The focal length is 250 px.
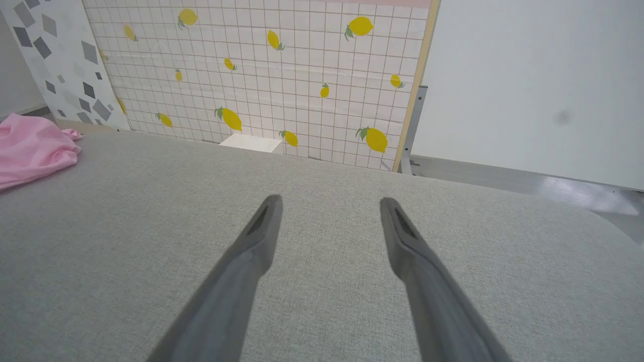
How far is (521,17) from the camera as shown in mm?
761

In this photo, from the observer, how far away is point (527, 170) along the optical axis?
1.015 metres

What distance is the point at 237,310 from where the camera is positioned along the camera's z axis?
0.065m

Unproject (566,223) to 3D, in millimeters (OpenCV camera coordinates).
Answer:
(350, 63, 344)

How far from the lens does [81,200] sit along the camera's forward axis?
0.327 m

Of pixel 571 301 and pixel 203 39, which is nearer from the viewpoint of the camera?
pixel 571 301

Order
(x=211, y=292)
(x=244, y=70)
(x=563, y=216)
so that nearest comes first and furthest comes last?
(x=211, y=292) → (x=563, y=216) → (x=244, y=70)

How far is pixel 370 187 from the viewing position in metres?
0.386

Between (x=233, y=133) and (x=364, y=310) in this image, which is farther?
(x=233, y=133)

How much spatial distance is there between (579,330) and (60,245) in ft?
1.755

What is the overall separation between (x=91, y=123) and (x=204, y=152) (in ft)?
4.133

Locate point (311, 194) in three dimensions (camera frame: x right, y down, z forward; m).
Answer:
(-0.015, 0.021, 0.360)

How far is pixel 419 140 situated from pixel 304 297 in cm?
97.5

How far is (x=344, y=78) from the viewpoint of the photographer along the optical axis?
82.6 cm

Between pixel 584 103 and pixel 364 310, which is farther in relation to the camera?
pixel 584 103

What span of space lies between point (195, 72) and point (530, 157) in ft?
4.473

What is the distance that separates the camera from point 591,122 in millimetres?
862

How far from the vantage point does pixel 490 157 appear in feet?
3.350

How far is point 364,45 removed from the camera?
30.02 inches

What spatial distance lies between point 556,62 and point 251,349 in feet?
3.818

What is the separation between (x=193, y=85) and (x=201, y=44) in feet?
0.546

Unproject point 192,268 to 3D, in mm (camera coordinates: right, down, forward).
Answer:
(-130, 90, 248)

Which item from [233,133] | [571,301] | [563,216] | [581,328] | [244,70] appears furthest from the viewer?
[233,133]
